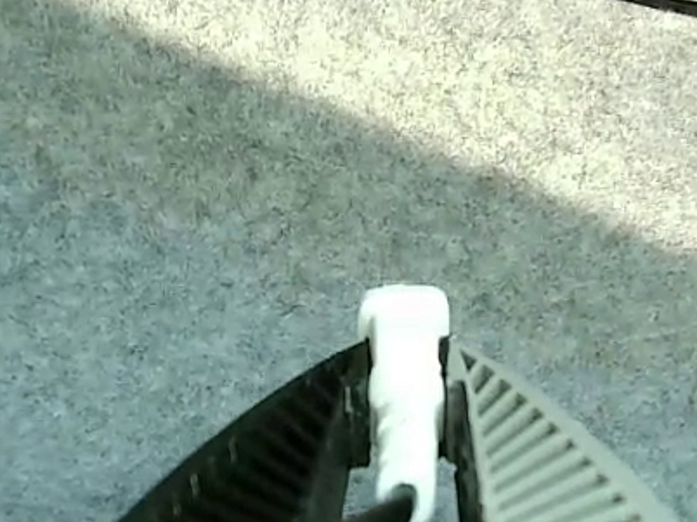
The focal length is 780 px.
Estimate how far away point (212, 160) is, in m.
0.187
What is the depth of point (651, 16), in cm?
19.8
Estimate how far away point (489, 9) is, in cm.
19.3
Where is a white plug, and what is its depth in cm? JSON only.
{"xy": [401, 403], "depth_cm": 12.0}
